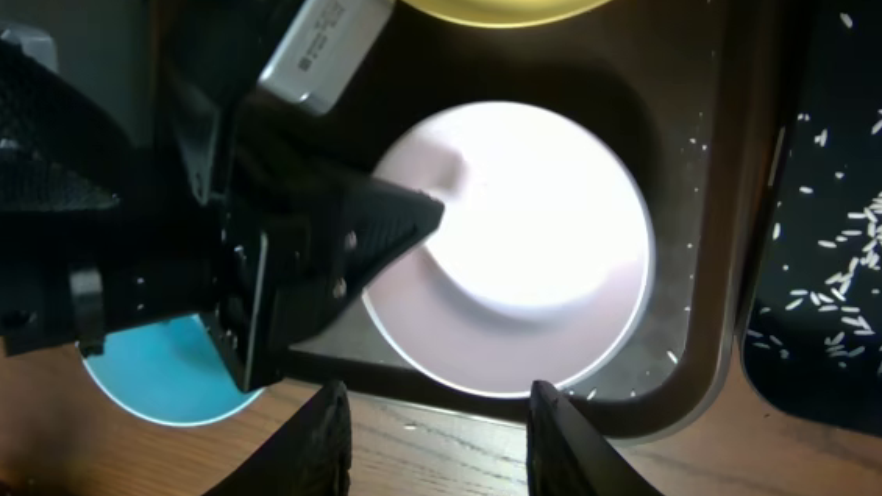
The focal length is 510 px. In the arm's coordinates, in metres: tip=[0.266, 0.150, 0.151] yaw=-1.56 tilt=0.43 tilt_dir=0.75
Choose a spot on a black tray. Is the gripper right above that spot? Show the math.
Black tray: at (859, 60)
Going straight down, the gripper lands at: (530, 276)
Offset right in the image ≈ 0.124 m
Offset up in the image ≈ 0.094 m
Image right, in the arm's axes = (cos(yaw), sin(yaw)) = (cos(-1.56), sin(-1.56)) = (0.011, -1.000)
Image up, in the arm's axes = (-sin(yaw), cos(yaw)) = (1.000, 0.011)
Move = offset right × image right + offset up × image up = 0.124 × (0.011, -1.000) + 0.094 × (1.000, 0.011) = (0.095, -0.123) m
Target = tip + move = (0.266, 0.150) + (0.095, -0.123) = (0.361, 0.027) m
Length of the move = √(0.095² + (-0.123)²) = 0.155 m
Lined up (within 0.02 m)? 0.155 ≥ 0.02, so no
